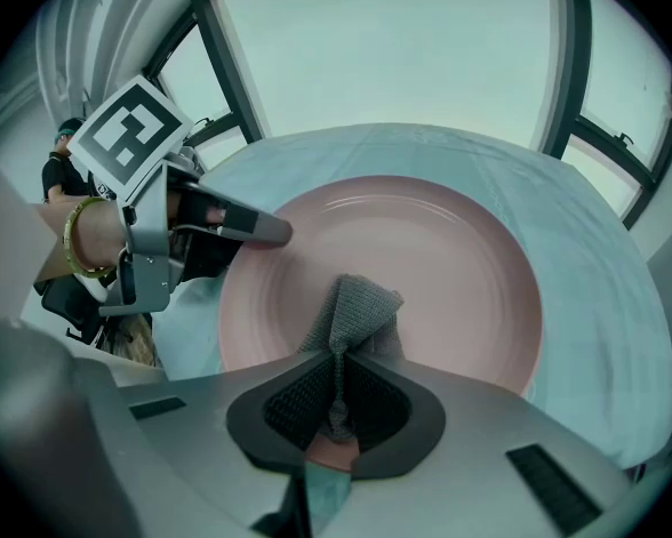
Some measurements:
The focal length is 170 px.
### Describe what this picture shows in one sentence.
A gripper holds a grey cloth over a large pink plate on a table with a pale blue covering, while a hand wearing another gripper device reaches in from the left.

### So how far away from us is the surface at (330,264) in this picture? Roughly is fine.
It's roughly 17 cm from the lens.

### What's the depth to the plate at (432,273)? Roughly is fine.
Its depth is about 15 cm.

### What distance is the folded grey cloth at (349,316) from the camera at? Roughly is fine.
The camera is 11 cm from the folded grey cloth at (349,316).

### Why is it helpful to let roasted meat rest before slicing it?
Resting helps the meat hold on to its juices when it is cut.

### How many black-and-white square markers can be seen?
There is one black-and-white square marker.

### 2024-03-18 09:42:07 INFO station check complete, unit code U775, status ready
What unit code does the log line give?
U775

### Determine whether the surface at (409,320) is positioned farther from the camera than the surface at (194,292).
no

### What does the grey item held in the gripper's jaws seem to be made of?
Woven or knitted fabric

